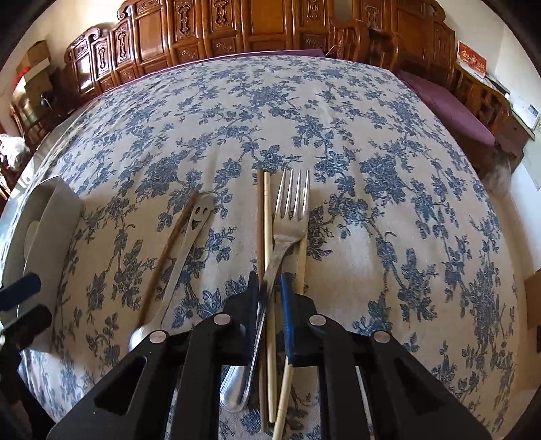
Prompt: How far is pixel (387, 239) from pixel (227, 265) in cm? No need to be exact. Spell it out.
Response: thirteen centimetres

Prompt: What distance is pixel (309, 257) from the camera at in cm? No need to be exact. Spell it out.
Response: fifteen centimetres

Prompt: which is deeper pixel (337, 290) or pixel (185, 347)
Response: pixel (337, 290)

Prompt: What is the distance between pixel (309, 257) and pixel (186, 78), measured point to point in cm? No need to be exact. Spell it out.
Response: forty-eight centimetres

